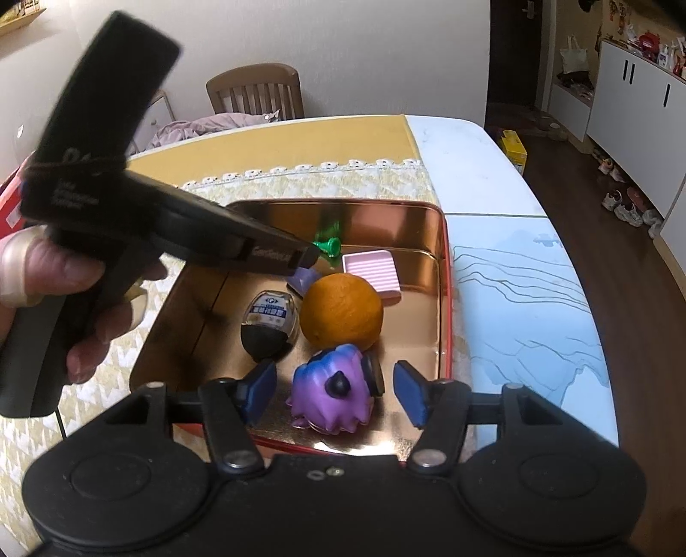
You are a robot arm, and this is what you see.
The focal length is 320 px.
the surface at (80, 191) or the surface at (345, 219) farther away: the surface at (345, 219)
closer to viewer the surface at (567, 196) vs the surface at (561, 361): the surface at (561, 361)
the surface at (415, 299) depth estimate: 9.6 inches
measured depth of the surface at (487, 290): 9.7 inches
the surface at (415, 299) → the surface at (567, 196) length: 70.8 inches
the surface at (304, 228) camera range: 10.7 inches
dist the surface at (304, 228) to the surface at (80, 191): 8.1 inches
